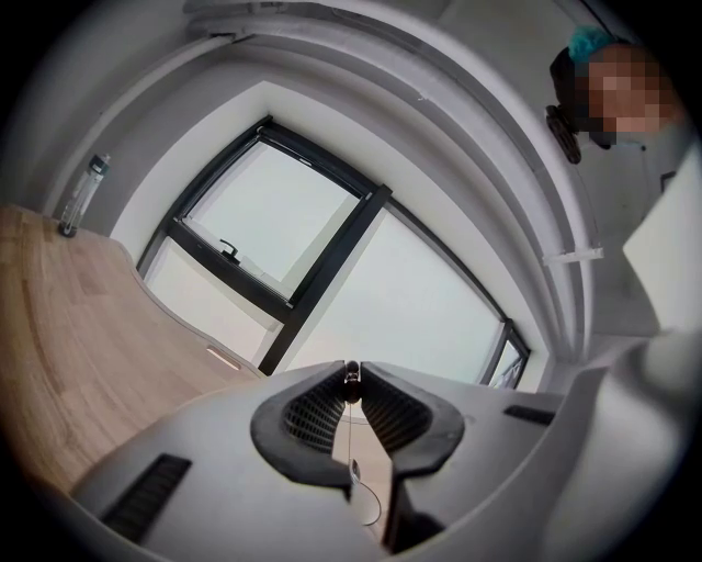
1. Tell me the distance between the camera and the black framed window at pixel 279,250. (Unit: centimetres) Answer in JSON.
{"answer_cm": 83.3}
